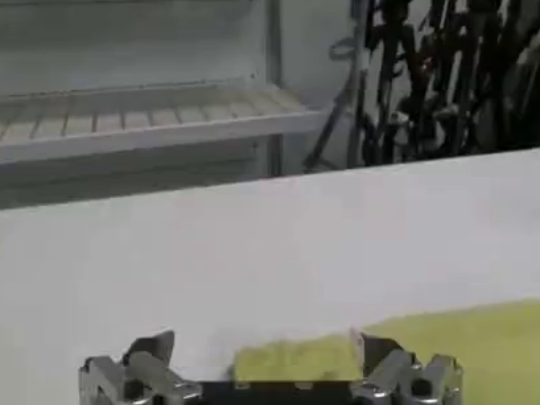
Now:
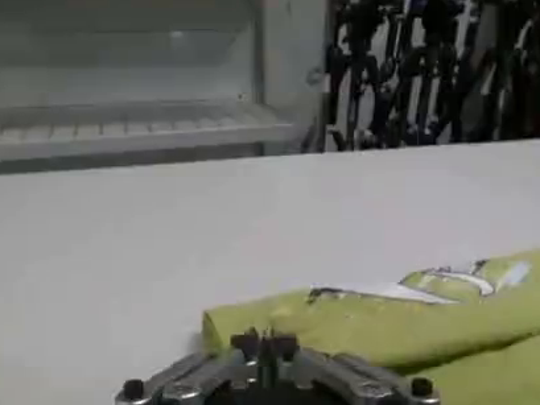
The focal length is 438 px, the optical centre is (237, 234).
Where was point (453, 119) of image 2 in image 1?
[495, 96]
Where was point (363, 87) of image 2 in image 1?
[399, 64]
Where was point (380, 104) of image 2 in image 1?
[416, 83]
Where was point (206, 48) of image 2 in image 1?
[213, 19]
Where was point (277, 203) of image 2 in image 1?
[344, 265]
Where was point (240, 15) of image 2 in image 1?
out of view
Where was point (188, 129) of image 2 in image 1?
[196, 121]
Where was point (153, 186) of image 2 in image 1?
[163, 233]
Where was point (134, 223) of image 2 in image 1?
[138, 313]
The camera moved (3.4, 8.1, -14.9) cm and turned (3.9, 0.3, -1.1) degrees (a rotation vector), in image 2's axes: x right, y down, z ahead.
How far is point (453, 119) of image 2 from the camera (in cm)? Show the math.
Match in image 1: (495, 96)
Lens distortion: small
Corrected for the turn = (495, 96) rotated by (-3.9, -0.3, 1.1) degrees = (489, 133)
Shift in x = 489 − 453 = 36 px
Pixels from centre = 489 − 237 = 252 px
Depth = (focal length × move right − pixels from centre × move ahead) / shift = (438 × 3.4 − 252 × (-14.9)) / 36 = (1489.2 − (-3754.8)) / 36 = 5244 / 36 = 145.7 cm
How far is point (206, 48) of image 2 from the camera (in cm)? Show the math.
Match in image 1: (213, 19)
Lens distortion: small
Corrected for the turn = (213, 19) rotated by (-3.9, -0.3, 1.1) degrees = (215, 54)
Shift in x = 215 − 206 = 9 px, too small to triangulate
Depth by eye ≈ 131.2 cm
